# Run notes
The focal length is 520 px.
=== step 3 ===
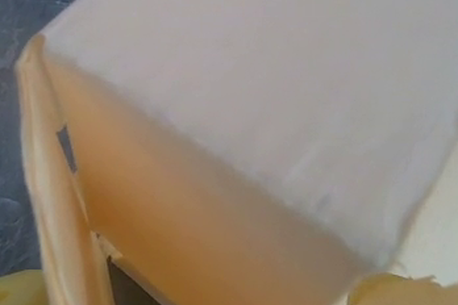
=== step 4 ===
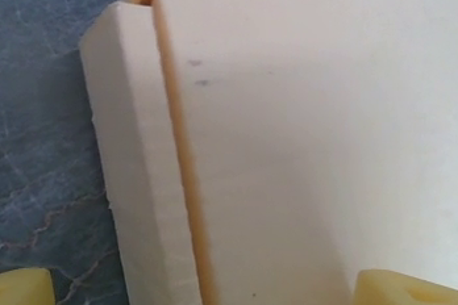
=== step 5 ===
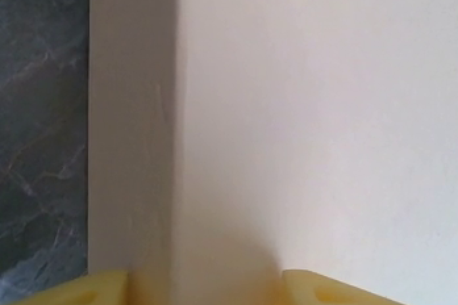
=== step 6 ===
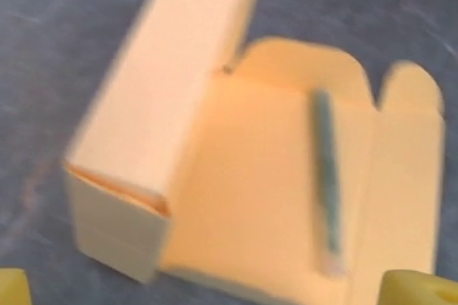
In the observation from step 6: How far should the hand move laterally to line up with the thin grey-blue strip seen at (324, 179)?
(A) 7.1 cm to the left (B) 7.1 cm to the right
B
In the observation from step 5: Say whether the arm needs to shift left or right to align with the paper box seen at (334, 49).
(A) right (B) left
A
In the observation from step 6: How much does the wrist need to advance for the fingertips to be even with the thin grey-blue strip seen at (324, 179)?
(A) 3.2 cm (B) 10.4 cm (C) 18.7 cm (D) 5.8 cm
C
